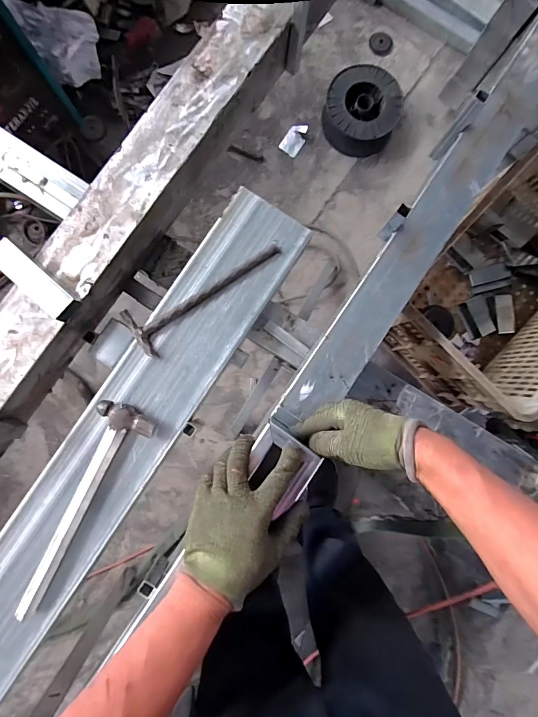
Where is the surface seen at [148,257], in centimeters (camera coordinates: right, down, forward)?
(-21.4, -18.1, 66.2)

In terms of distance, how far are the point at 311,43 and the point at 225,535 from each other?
5.339 ft

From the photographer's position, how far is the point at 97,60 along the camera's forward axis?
3.744 ft

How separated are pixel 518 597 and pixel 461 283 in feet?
2.606

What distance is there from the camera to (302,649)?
4.061 feet

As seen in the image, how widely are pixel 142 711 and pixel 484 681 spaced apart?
1600 mm

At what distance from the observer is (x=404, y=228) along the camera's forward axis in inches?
23.17

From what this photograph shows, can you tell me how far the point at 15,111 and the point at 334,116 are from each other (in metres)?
0.942

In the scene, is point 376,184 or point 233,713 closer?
point 233,713

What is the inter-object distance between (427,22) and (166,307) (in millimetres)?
1525

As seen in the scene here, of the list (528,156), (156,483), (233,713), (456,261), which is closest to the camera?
(233,713)

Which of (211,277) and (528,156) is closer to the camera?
(211,277)

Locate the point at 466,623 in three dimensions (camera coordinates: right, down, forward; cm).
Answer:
(71.3, 95.7, 134.1)

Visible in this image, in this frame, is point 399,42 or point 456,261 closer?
point 456,261

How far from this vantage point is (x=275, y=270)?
62.5cm

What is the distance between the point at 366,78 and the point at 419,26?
367 millimetres

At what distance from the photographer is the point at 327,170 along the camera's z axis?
4.475 feet

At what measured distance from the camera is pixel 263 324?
26.22 inches

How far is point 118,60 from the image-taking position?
1179mm

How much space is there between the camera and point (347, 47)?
133.7 cm

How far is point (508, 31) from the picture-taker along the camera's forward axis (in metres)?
0.961

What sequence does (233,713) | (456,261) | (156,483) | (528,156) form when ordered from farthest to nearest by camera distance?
(156,483), (456,261), (528,156), (233,713)

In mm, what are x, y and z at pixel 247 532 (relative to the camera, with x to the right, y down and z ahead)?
(-23, 189, 403)
